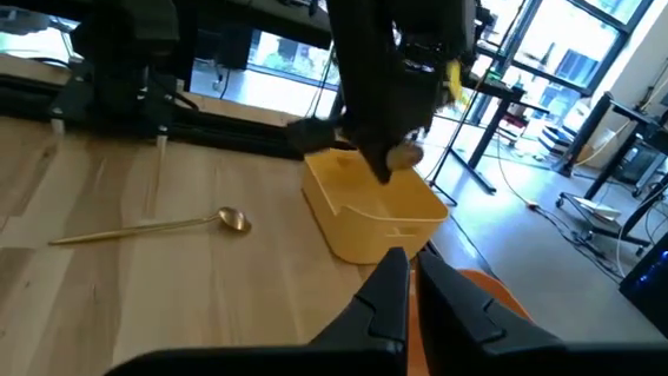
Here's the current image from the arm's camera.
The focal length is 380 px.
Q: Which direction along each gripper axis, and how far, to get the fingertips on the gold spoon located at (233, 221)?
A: Move 17.9 cm left, 11.6 cm down and 29.1 cm forward.
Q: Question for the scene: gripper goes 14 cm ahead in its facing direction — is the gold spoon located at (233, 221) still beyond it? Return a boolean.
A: true
